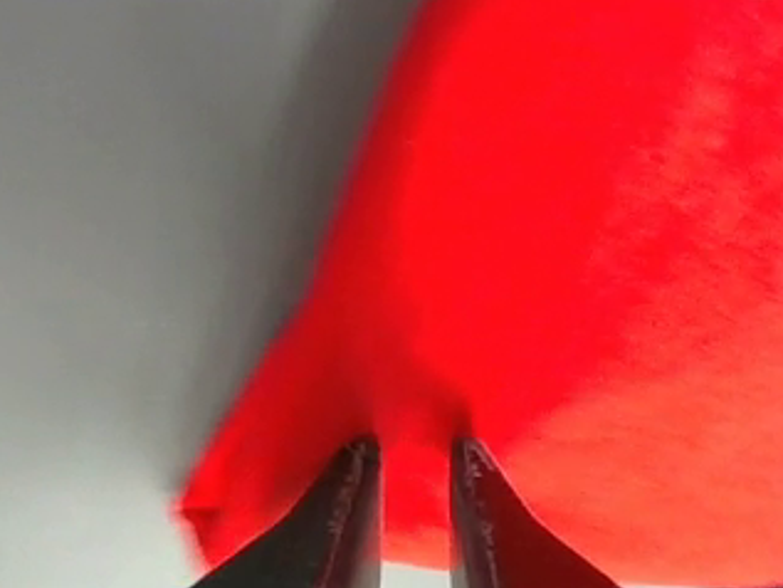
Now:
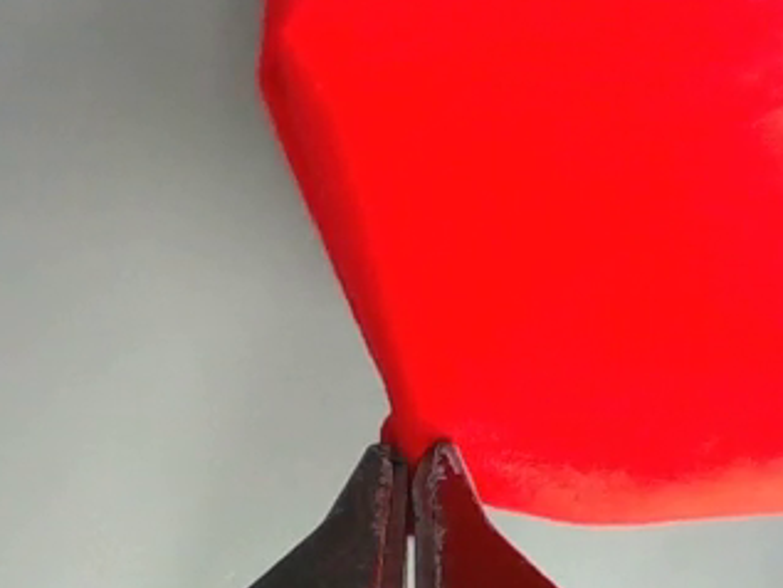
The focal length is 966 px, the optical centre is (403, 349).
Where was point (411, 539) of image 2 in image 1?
on the gripper
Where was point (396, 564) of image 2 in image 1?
on the gripper
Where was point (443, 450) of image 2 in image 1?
on the gripper
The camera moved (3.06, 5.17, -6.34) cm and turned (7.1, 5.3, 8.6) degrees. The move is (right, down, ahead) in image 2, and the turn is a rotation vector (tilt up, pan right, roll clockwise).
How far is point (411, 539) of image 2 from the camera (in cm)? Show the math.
Match in image 1: it moves with the camera, so can't triangulate
Depth by eye: about 10.6 cm
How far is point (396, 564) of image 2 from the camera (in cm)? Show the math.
Match in image 1: it moves with the camera, so can't triangulate
Depth by eye: about 9.7 cm
